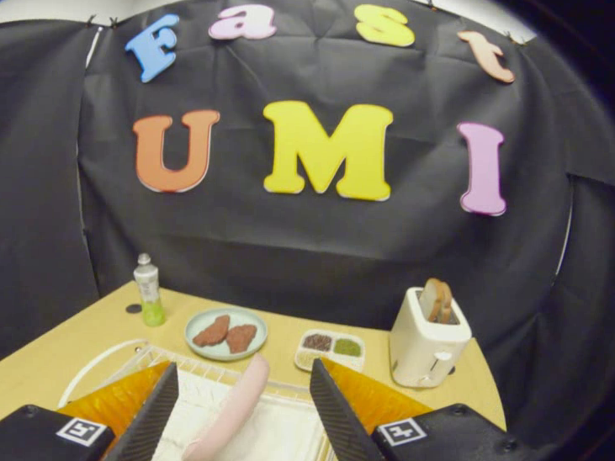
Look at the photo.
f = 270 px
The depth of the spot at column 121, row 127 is 0.672 m.
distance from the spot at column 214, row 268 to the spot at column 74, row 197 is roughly 0.601 m
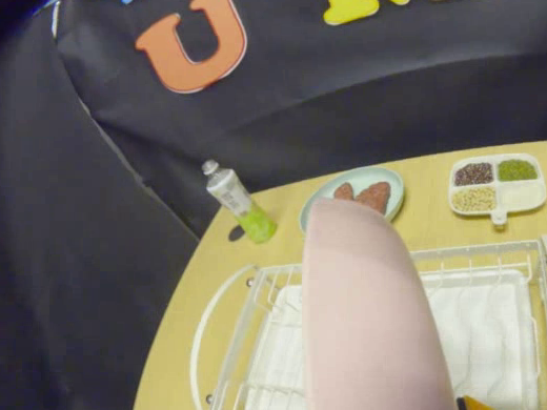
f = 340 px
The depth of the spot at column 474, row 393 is 0.246 m.
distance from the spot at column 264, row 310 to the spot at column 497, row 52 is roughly 0.681 m
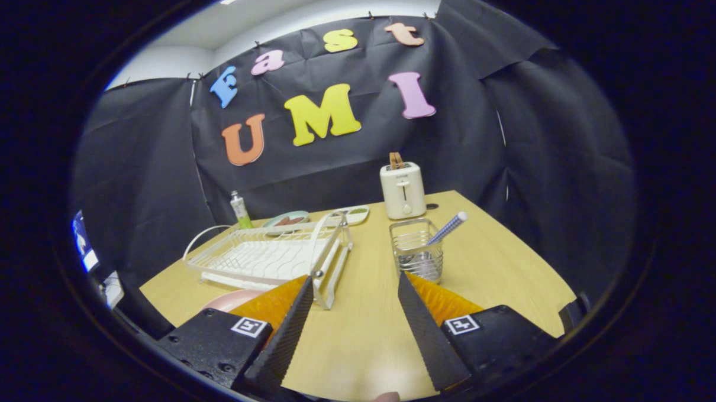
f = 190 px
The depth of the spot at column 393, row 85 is 0.718 m.
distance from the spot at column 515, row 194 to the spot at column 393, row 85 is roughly 0.829 m
